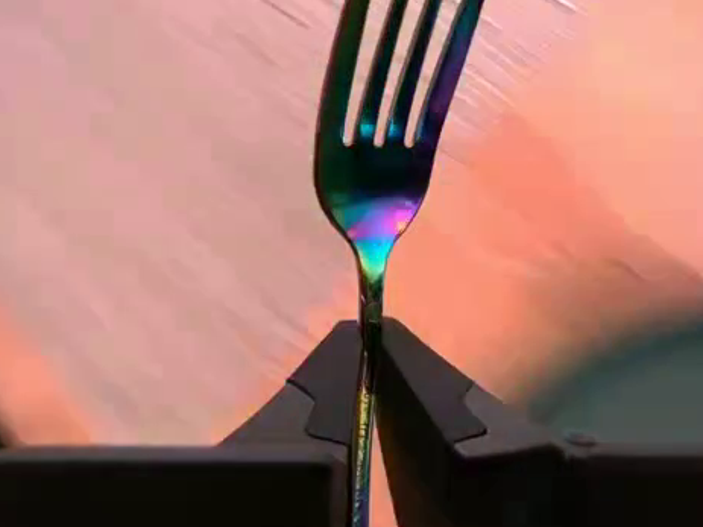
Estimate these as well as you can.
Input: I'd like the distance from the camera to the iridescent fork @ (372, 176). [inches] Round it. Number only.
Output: 4
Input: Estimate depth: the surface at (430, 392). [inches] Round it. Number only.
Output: 3
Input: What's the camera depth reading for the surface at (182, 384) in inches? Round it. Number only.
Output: 9
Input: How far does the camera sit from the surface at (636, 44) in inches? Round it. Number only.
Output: 7
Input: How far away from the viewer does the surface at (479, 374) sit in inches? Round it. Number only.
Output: 8
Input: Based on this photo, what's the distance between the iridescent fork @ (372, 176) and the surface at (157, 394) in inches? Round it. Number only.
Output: 7
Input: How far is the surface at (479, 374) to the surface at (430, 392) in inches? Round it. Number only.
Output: 5
